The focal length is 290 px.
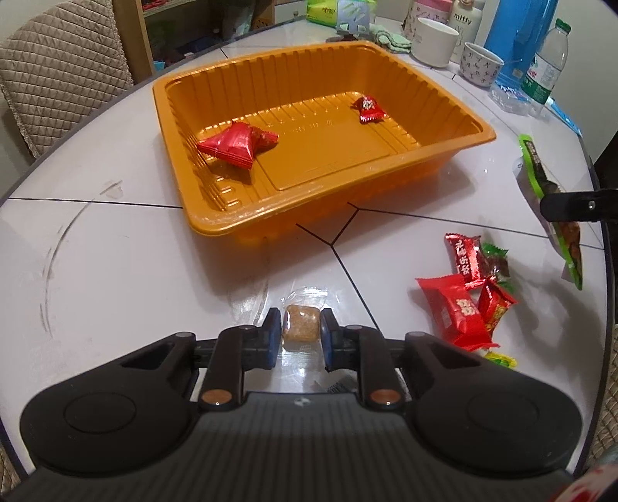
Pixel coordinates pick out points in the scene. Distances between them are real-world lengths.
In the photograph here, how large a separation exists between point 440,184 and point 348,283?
0.152m

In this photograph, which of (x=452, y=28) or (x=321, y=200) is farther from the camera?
(x=452, y=28)

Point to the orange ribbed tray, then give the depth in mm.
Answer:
(216, 228), 141 mm

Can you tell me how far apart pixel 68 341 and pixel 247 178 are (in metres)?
0.212

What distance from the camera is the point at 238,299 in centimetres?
19.5

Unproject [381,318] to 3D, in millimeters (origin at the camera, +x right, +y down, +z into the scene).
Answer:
(56, 52, 193)

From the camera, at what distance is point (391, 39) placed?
0.429 meters

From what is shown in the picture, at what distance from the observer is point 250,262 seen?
21.1 cm

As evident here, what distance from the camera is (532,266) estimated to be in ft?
0.726

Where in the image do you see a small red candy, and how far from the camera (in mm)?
[370, 108], 301 mm

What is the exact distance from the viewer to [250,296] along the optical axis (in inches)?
7.76

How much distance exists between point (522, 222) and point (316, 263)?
0.781 ft

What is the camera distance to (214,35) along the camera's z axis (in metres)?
1.041

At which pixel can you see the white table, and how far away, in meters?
(116,270), 0.199 meters

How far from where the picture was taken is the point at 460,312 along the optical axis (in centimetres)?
16.4

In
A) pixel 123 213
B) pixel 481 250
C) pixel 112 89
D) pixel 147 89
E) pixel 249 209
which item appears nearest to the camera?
pixel 249 209

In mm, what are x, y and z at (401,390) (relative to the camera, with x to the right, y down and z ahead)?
(25, 36, 62)

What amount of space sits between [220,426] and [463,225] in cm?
26.1

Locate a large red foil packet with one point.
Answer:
[237,145]

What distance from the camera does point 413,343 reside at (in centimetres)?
8.8

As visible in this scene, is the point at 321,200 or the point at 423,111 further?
the point at 423,111
